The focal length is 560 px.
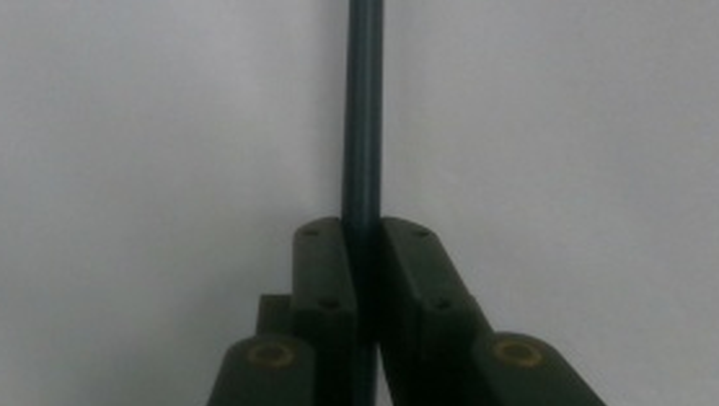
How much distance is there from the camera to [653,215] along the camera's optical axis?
12.5 centimetres

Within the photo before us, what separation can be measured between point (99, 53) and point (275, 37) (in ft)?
0.115

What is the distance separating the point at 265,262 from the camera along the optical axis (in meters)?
0.117

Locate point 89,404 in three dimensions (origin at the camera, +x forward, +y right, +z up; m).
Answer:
(0.116, -0.059, -0.044)

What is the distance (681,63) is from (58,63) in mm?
125

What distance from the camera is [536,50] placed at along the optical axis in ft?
0.385

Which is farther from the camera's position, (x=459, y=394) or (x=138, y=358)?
(x=138, y=358)

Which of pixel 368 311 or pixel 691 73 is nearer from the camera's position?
pixel 368 311

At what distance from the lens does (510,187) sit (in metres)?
0.121

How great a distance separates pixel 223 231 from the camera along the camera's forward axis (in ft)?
0.377

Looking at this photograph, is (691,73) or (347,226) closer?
(347,226)

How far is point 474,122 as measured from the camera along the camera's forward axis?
118 mm

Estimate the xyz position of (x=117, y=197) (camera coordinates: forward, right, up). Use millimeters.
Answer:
(112, -50, 1)

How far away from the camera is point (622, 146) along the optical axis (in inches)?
4.80

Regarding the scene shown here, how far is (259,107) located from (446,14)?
41 mm

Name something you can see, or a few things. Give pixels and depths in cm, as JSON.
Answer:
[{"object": "thin makeup brush", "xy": [363, 81], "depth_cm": 10.0}]

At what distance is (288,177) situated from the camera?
0.377 ft

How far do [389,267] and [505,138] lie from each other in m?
0.047
